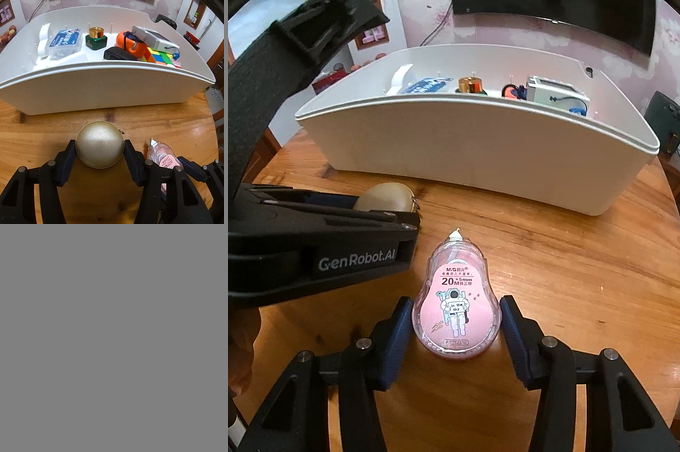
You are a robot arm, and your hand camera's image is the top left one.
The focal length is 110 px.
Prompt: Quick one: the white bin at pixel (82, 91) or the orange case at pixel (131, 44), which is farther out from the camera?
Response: the orange case

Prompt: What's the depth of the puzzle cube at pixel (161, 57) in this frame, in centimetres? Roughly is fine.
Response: approx. 12 centimetres

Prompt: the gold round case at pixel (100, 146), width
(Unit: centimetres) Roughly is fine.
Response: approx. 5 centimetres

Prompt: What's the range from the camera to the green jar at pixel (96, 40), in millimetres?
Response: approx. 170 millimetres

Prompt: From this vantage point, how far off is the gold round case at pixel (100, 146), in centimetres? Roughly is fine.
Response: approx. 10 centimetres

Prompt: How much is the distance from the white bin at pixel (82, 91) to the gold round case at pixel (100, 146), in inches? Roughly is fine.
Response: approx. 2 inches

